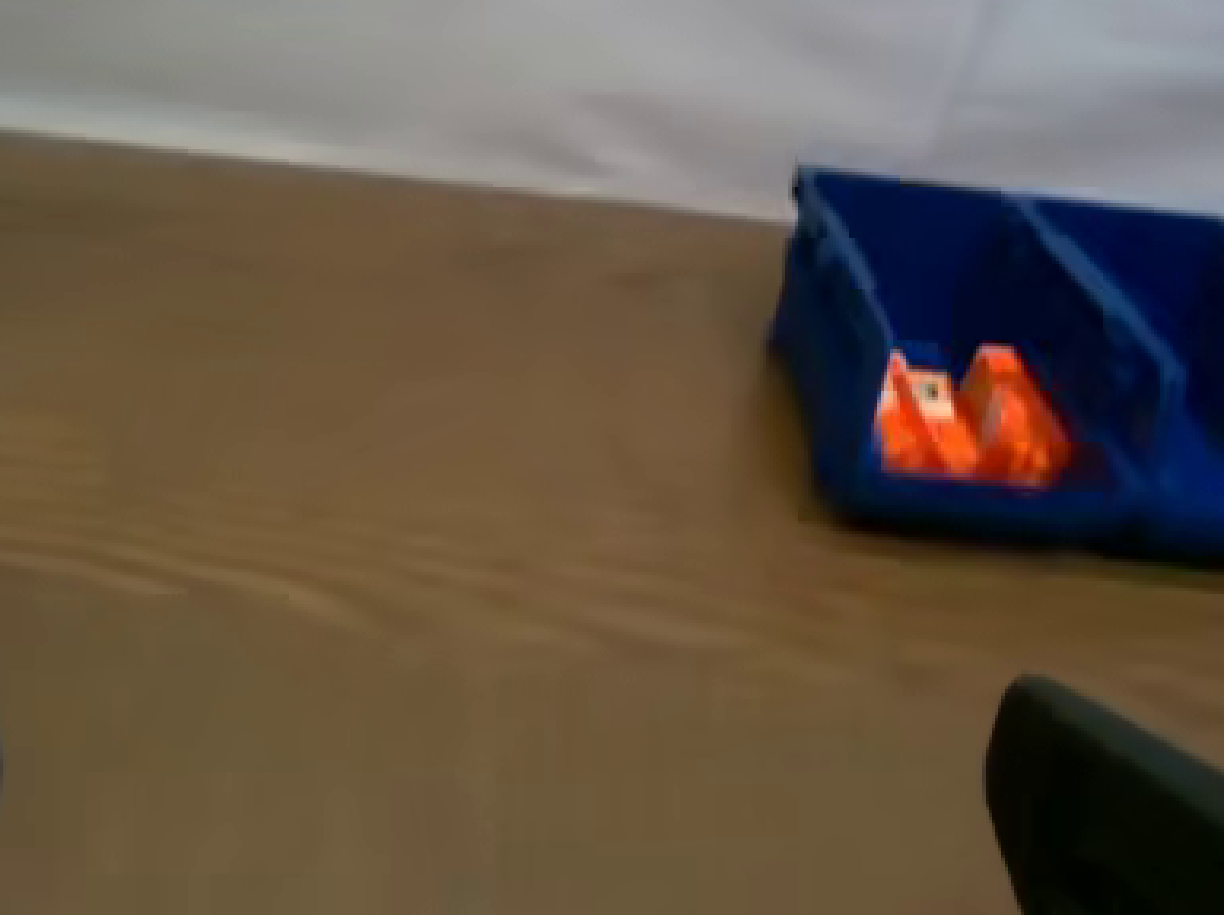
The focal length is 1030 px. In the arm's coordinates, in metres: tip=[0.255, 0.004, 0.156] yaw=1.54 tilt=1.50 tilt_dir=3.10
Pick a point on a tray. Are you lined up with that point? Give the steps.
Tray: pixel (1162, 386)
Spot straight below the gripper: below the image
Offset right in the image: about 0.224 m
Offset up in the image: about 0.234 m
Image right, in the arm's axes = (cos(yaw), sin(yaw)) = (cos(1.54), sin(1.54)) = (0.031, 1.000)
Image up, in the arm's axes = (-sin(yaw), cos(yaw)) = (-1.000, 0.031)
Move = offset right * image right + offset up * image up = 0.224 * (0.031, 1.000) + 0.234 * (-1.000, 0.031) = (-0.227, 0.231) m
New position = tip + move = (0.255, 0.004) + (-0.227, 0.231) = (0.028, 0.235) m
Length of the move = sqrt((-0.227)^2 + 0.231^2) = 0.324 m
Lined up (within 0.02 m)? 0.324 >= 0.02, so no
